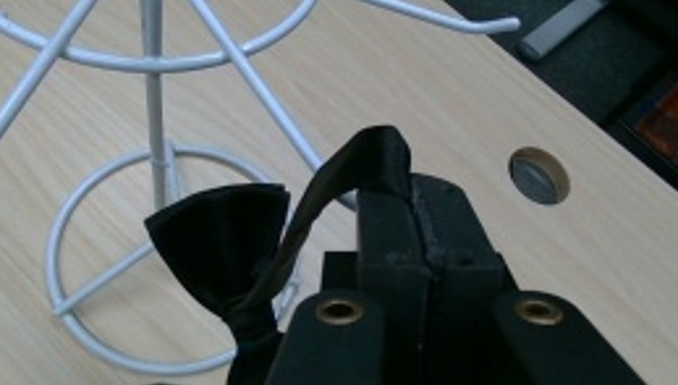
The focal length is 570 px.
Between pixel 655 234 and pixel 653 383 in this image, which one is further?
pixel 655 234

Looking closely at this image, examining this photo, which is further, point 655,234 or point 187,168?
point 655,234

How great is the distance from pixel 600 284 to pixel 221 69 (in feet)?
0.978

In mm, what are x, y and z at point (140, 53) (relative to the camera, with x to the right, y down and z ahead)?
(-135, -94, 389)

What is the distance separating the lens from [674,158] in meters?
0.986

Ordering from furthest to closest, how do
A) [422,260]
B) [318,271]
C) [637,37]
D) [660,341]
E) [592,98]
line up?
[637,37] > [592,98] > [660,341] > [318,271] > [422,260]

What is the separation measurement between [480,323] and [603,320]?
1.090ft

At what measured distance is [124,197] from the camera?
0.336 meters

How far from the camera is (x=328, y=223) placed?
0.356 m

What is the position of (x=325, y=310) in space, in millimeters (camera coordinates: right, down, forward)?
(-2, 15, 74)

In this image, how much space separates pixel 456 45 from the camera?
0.461 metres

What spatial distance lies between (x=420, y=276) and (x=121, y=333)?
0.858 feet

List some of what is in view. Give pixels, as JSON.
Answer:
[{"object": "strap", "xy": [378, 161]}, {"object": "bow", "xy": [221, 247]}]

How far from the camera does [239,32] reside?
0.417m

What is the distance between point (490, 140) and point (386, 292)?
1.180 ft

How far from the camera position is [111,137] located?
1.161ft

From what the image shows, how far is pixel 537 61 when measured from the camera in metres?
1.348

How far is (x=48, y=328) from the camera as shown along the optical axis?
0.963 ft
